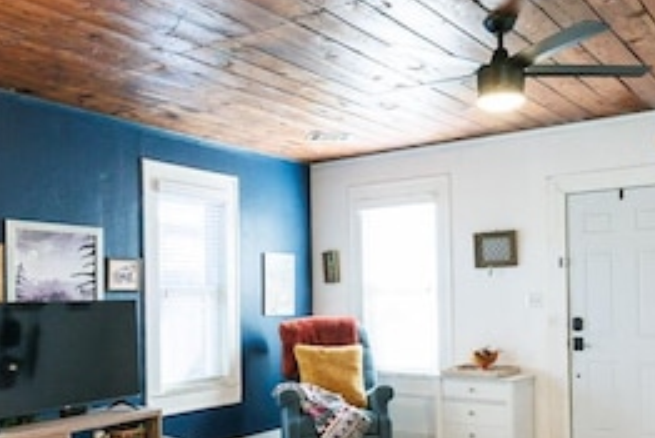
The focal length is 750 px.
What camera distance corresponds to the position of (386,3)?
316 centimetres

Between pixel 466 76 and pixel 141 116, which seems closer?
pixel 466 76

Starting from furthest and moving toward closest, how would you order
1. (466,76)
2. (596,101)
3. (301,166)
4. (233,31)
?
(301,166)
(596,101)
(466,76)
(233,31)

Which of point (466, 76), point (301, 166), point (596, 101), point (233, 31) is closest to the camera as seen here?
point (233, 31)

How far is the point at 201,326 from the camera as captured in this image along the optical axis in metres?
5.72

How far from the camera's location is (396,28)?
11.3ft

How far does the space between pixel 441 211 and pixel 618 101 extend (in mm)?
1659

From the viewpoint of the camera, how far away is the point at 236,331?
5912 millimetres

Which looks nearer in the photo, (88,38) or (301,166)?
(88,38)

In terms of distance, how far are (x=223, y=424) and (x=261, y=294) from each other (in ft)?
3.69

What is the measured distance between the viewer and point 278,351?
640 cm

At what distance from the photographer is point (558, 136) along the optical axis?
5672mm

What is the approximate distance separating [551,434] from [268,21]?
379 cm

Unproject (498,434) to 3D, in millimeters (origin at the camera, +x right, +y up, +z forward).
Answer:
(1220, -1551, 5312)

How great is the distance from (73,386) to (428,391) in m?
2.95

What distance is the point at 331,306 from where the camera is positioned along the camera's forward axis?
22.0ft

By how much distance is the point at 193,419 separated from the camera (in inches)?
217

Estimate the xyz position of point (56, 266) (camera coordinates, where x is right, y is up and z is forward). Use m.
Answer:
(-1.69, -0.31, 4.62)

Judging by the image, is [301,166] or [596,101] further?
[301,166]

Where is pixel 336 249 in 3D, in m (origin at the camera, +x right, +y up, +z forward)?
(0.07, -0.29, 6.71)

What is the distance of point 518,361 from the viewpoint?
5.75 m

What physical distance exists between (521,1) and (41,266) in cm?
308

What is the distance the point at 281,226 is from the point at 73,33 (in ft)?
10.9
